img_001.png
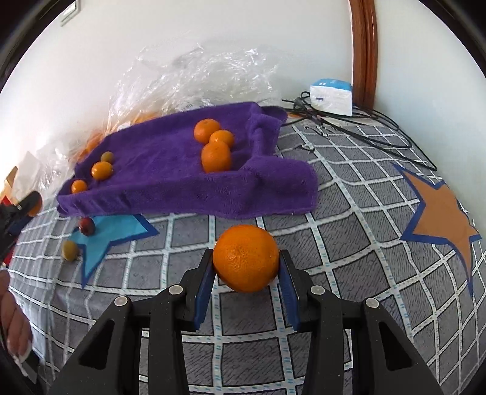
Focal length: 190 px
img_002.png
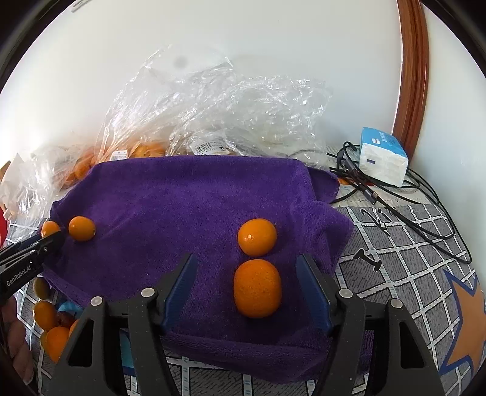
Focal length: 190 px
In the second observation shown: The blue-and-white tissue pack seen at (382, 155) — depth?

231 millimeters.

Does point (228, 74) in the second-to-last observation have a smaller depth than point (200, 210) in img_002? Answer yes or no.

No.

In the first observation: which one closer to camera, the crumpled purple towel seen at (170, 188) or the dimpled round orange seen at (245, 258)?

The dimpled round orange.

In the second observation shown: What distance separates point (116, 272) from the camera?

138 millimeters.

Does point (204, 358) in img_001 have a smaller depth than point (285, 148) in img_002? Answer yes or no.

Yes.

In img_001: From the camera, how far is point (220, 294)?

121 millimeters.

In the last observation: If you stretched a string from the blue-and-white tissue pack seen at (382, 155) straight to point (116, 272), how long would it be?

379 millimeters.

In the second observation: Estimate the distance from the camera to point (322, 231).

133 millimeters.

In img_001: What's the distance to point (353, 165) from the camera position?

194 millimeters.

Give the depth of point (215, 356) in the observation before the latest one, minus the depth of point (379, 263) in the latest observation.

-45 millimeters.

